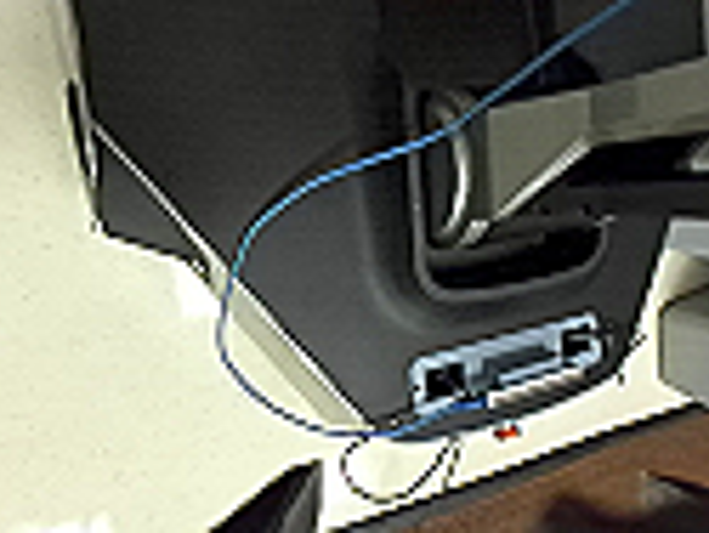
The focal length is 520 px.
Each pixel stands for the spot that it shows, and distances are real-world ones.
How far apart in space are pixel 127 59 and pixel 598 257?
0.432 m

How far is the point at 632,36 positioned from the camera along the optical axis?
1.719ft

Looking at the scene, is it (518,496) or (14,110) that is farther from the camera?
(518,496)

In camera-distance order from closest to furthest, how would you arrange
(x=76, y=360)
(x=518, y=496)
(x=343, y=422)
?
(x=343, y=422)
(x=76, y=360)
(x=518, y=496)

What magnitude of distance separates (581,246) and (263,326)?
0.313m

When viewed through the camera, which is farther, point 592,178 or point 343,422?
point 343,422

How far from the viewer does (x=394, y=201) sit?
0.409 metres

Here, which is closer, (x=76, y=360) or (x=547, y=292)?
(x=547, y=292)

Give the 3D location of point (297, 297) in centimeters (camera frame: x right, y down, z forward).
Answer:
(-4.3, 2.4, 40.7)

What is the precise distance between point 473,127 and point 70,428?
2.091 feet

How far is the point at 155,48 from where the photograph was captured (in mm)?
379

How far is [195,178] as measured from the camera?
1.261 feet

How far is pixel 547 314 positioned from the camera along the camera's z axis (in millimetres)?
498

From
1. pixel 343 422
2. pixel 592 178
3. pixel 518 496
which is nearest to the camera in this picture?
pixel 592 178

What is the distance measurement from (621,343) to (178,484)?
0.614 m

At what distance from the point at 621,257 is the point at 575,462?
2.246 ft

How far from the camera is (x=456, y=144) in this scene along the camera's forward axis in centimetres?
35.4

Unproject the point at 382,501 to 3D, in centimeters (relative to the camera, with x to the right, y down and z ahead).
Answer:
(4.4, 36.0, 78.4)

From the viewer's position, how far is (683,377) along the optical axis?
1.064 m

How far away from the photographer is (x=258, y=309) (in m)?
0.405

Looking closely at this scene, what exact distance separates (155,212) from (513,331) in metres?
0.335

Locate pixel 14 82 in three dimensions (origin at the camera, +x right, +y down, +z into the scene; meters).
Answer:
(-0.377, -0.206, 0.605)

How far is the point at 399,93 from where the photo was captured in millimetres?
392
